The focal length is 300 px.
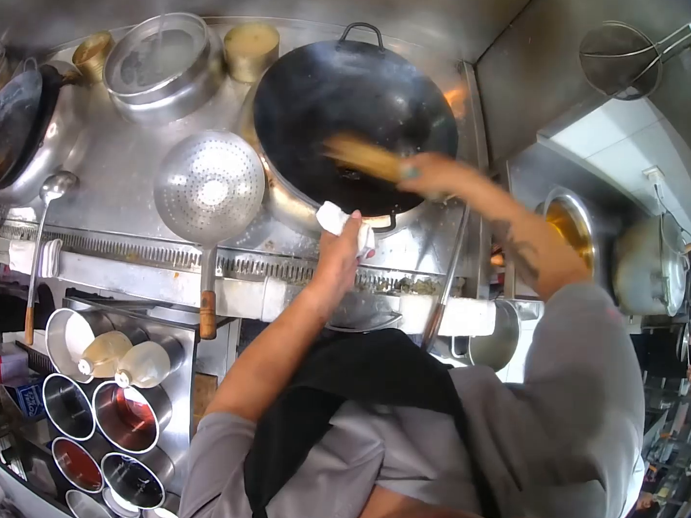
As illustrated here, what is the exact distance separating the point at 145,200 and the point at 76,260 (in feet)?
0.83

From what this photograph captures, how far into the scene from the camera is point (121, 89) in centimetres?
52.4

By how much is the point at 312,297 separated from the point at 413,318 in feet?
1.09

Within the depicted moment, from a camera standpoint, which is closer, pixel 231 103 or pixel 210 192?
pixel 210 192

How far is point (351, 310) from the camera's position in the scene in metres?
0.65

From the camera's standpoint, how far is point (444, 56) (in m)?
0.81

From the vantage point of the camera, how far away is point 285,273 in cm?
72.0

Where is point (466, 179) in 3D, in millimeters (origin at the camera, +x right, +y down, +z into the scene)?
(201, -129, 450)

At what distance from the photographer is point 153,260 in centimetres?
64.6

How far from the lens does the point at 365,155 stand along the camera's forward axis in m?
0.57

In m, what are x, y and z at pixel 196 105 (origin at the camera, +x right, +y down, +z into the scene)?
(-0.419, -0.447, 0.698)

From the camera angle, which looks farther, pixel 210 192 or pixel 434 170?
pixel 210 192

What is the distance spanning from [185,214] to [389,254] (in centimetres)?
51.9

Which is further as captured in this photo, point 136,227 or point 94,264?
point 136,227

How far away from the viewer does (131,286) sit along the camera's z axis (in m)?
0.57

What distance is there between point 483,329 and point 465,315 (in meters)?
0.07

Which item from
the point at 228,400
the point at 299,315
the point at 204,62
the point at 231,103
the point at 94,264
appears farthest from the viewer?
the point at 231,103

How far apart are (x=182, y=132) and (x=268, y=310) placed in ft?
1.79

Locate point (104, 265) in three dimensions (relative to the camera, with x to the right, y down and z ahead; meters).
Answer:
(-0.569, 0.018, 0.540)

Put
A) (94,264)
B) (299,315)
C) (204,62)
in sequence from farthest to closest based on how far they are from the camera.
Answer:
1. (204,62)
2. (94,264)
3. (299,315)

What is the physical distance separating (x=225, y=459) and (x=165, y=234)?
0.60 m

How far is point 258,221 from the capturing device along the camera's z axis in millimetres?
719

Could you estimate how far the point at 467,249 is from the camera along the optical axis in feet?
2.75
